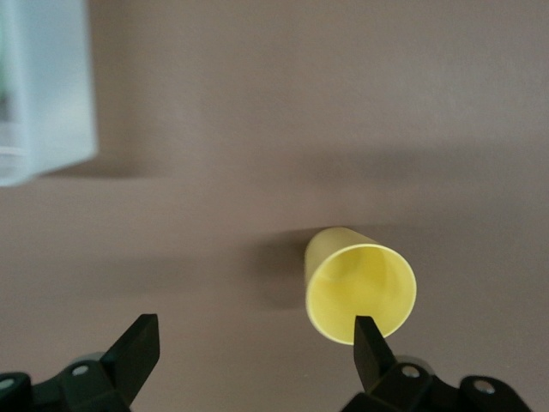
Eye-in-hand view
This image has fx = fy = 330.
- distance from the cup at (x=359, y=292) to pixel (x=353, y=164): 110 millimetres
- pixel (x=301, y=15) z distance from camera: 264 millimetres
- camera depth of the cup at (x=359, y=292): 280 millimetres
